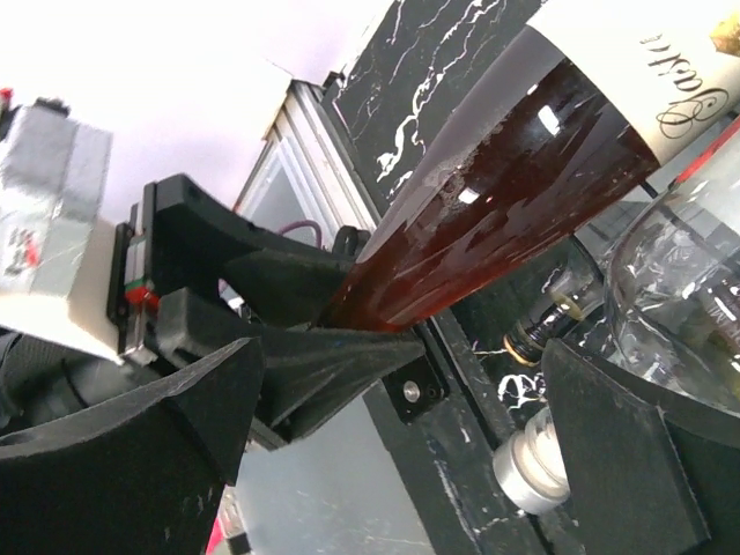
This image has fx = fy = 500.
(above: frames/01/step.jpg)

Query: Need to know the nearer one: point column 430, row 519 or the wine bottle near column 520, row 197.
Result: The wine bottle near column 520, row 197.
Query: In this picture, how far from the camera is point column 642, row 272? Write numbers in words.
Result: Sixteen centimetres.
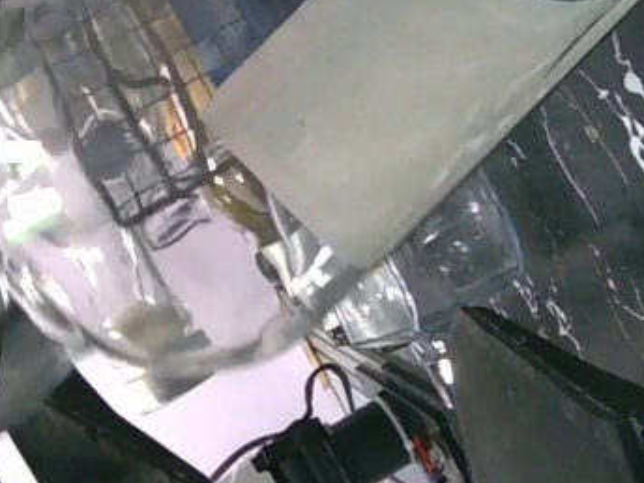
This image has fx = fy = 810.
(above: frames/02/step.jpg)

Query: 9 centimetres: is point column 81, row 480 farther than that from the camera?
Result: Yes.
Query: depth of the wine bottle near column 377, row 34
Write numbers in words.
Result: Eleven centimetres.
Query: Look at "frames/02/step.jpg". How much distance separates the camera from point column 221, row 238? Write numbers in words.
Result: Eleven centimetres.
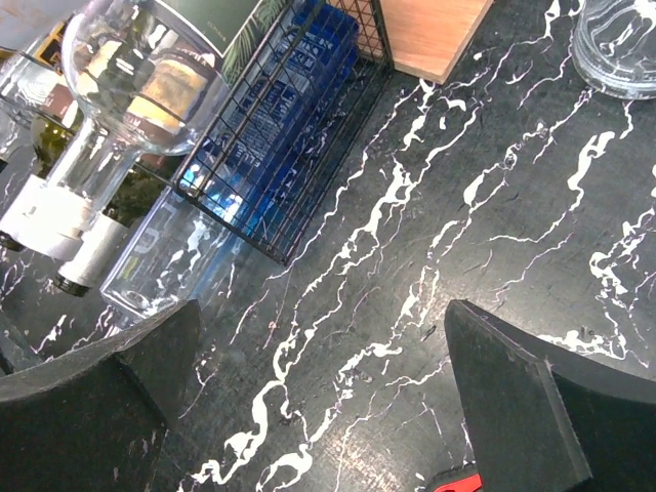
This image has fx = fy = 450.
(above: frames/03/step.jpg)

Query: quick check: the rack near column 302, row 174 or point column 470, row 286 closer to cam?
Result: Point column 470, row 286.
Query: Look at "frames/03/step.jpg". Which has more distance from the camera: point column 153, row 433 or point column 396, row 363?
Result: Point column 396, row 363.
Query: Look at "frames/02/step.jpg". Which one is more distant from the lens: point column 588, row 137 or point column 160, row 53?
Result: Point column 588, row 137.
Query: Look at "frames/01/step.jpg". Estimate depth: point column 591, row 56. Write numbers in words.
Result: Fourteen centimetres.
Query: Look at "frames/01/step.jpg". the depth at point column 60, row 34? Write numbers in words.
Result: Forty-eight centimetres.
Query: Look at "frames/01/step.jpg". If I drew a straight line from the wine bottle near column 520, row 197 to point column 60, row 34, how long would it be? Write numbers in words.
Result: Forty-nine centimetres.
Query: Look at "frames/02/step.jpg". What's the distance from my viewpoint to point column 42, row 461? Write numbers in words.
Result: Twenty-one centimetres.
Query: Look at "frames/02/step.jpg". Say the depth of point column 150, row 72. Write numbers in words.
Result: Eleven centimetres.
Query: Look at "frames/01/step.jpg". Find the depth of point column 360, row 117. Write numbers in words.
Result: Fifty-four centimetres.
